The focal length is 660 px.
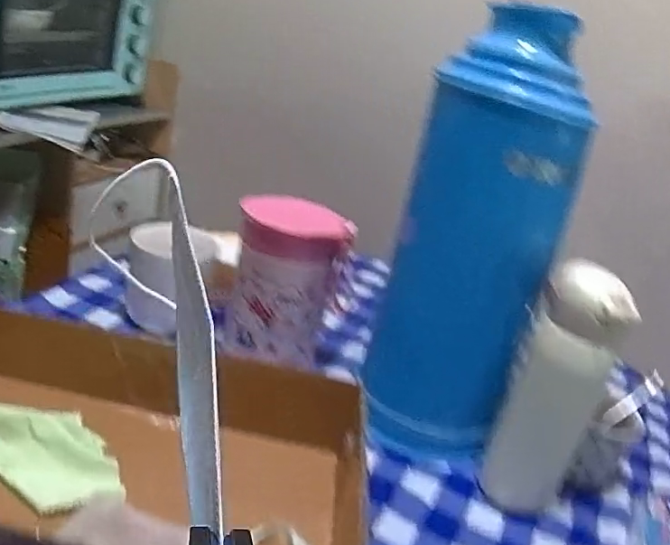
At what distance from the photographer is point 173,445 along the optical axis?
1.494 feet

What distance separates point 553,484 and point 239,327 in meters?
0.290

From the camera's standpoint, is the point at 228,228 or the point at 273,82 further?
the point at 228,228

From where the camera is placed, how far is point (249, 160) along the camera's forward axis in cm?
137.4

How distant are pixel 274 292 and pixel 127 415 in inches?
6.16

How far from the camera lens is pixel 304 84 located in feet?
4.219

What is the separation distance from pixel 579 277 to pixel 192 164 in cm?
111.0

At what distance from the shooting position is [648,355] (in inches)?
45.48

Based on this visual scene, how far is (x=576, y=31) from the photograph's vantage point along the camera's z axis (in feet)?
1.456

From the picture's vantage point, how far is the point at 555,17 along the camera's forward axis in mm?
434

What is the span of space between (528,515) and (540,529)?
0.015 m

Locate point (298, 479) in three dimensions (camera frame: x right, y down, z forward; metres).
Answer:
(-0.024, 0.144, 0.456)

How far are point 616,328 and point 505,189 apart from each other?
0.389 ft

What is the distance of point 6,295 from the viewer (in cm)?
116.8

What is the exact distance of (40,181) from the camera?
3.847 ft

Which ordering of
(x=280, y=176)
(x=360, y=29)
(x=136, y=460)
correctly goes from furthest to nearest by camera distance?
(x=280, y=176) → (x=360, y=29) → (x=136, y=460)

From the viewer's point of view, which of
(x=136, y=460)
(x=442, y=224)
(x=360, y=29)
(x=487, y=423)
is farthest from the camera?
(x=360, y=29)

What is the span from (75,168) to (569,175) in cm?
96.4

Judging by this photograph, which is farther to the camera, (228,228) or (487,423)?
(228,228)

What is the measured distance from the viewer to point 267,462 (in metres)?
0.465

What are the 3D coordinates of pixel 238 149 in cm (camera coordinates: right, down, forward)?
(-19.2, -25.7, 137.7)

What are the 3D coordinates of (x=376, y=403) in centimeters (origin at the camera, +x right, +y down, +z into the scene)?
(3.4, 10.4, 53.5)

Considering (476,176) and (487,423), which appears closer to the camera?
(476,176)
